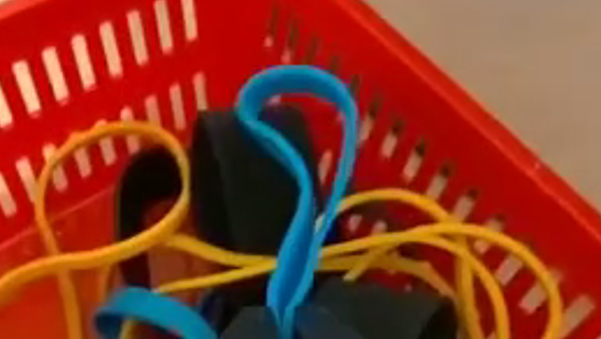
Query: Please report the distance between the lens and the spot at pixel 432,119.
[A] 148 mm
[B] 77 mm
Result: [A]
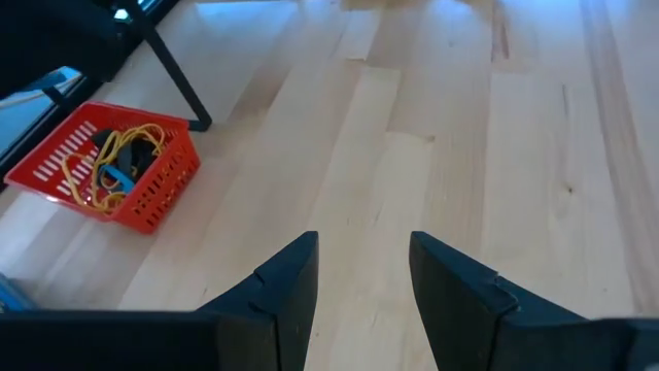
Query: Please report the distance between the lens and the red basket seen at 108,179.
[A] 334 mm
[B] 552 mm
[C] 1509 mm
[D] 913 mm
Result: [A]
